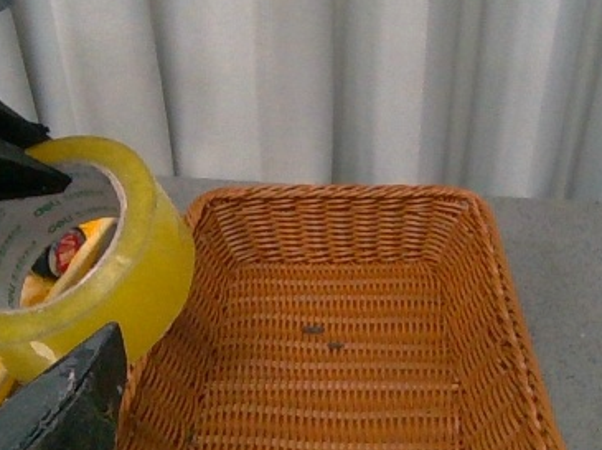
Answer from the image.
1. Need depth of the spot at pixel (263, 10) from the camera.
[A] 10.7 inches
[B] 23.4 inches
[B] 23.4 inches
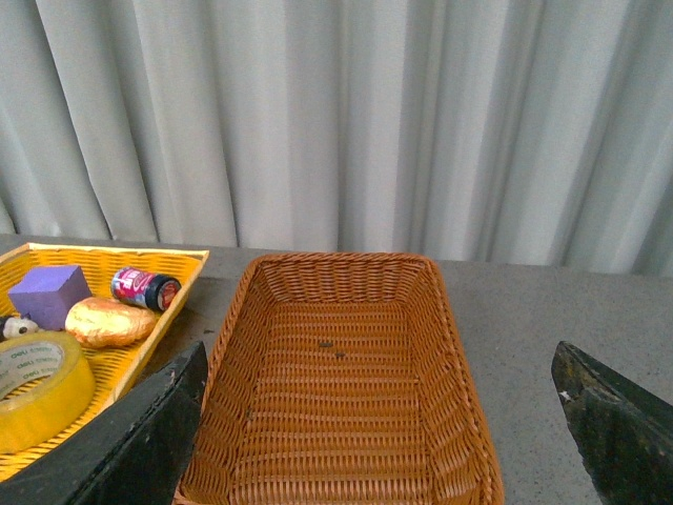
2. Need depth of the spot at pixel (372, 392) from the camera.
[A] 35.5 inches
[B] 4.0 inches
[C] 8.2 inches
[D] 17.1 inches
[D] 17.1 inches
